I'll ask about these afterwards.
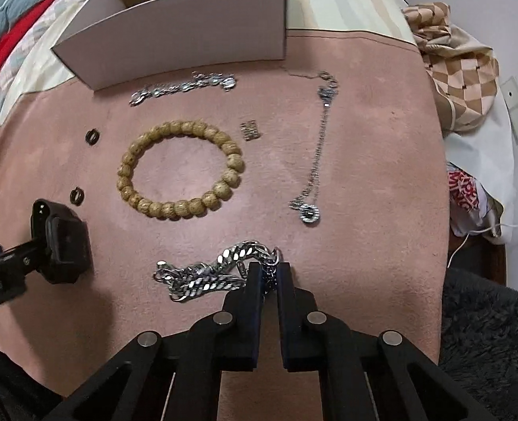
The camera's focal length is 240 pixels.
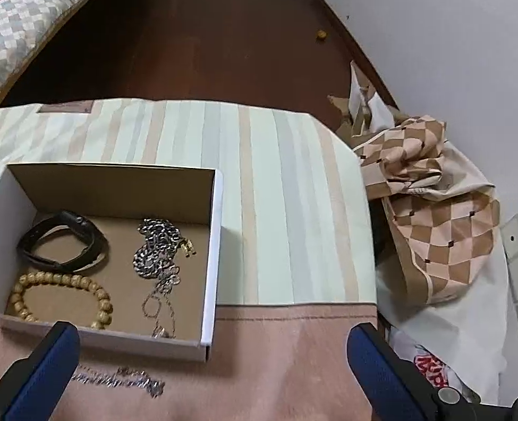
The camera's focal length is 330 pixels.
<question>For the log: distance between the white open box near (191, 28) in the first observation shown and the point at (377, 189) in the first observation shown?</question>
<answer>16.1 centimetres</answer>
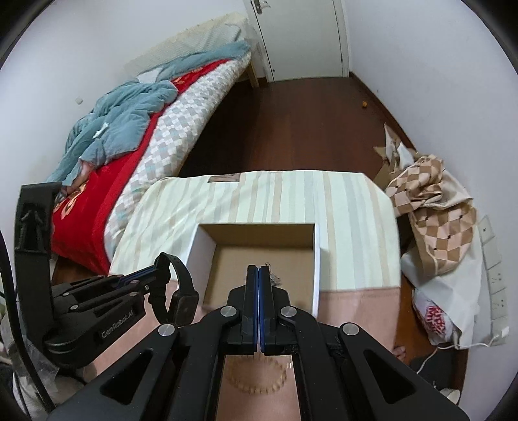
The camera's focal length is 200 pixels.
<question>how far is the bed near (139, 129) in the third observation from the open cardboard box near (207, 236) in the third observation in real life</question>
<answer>58.3 centimetres</answer>
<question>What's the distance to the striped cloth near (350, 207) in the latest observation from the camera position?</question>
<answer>32.3 centimetres</answer>
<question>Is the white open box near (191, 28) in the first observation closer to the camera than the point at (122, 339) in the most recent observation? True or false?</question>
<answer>true</answer>
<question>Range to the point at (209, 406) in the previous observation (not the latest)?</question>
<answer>19.8 centimetres</answer>
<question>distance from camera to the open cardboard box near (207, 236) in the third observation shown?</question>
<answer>32.2 centimetres</answer>
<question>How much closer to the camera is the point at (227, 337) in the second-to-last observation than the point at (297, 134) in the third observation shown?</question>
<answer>96.0 centimetres</answer>
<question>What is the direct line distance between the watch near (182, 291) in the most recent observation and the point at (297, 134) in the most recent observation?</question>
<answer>123.8 centimetres</answer>
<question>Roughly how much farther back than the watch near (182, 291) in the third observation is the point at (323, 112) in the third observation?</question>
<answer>112.5 centimetres</answer>
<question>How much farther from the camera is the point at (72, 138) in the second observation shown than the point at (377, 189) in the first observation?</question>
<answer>17.6 centimetres</answer>
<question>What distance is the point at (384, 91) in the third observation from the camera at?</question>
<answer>102.5 centimetres</answer>
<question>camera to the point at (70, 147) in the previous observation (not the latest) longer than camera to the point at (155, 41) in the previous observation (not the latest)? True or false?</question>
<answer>false</answer>
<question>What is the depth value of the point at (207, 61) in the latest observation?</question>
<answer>121.6 centimetres</answer>
